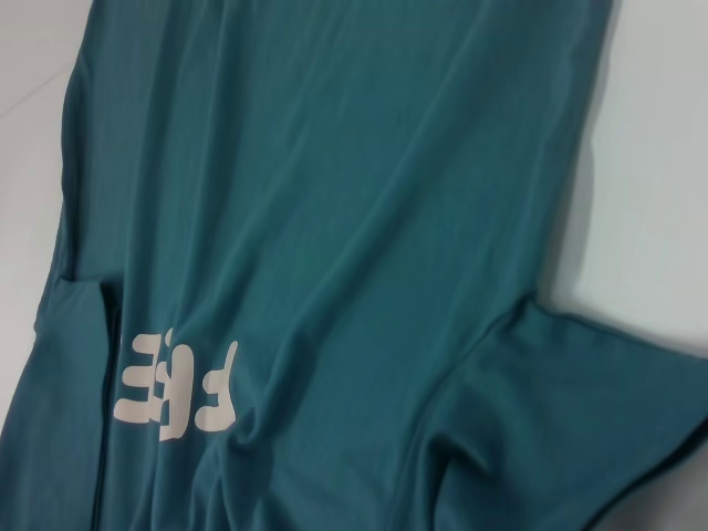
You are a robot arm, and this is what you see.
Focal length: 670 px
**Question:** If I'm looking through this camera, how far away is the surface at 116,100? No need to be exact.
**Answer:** The camera depth at the surface at 116,100 is 55 cm.

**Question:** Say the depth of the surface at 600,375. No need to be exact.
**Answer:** The surface at 600,375 has a depth from the camera of 22 cm.

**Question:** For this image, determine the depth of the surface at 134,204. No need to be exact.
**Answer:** The distance from the camera to the surface at 134,204 is 46 cm.

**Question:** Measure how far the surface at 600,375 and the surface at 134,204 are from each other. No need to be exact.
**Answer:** Between the surface at 600,375 and the surface at 134,204, the distance is 35 cm.

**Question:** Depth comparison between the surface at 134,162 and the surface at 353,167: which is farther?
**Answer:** Between the surface at 134,162 and the surface at 353,167, the more distant from the lens is the surface at 134,162.

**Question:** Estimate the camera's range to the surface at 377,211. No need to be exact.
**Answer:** From the viewpoint of this photo, the surface at 377,211 is 30 cm away.

